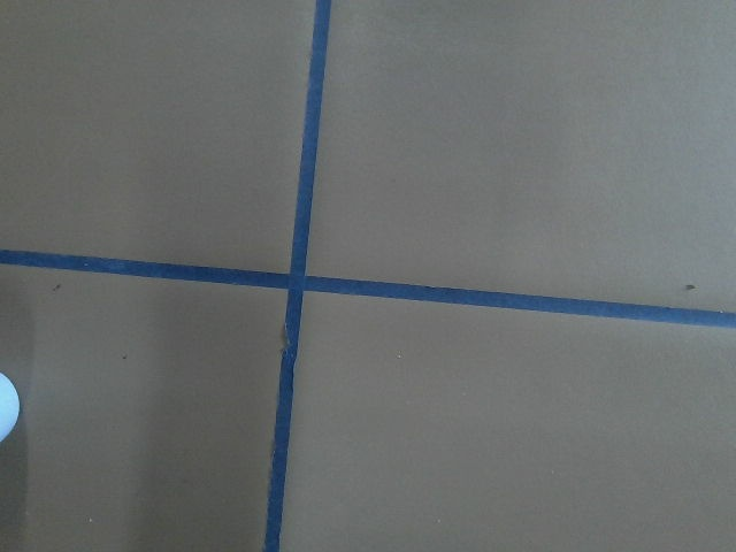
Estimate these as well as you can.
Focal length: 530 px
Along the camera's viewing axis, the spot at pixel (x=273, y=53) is 13.9 inches out.
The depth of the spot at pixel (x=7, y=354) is 13.9 inches.
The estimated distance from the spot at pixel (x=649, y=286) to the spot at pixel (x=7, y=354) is 16.9 inches.
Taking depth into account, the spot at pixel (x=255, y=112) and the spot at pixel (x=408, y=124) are 4.0 inches apart.
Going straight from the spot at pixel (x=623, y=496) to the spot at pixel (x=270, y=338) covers 10.1 inches.
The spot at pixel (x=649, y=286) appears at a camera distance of 13.9 inches.
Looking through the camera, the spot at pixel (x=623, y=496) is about 13.9 inches away.
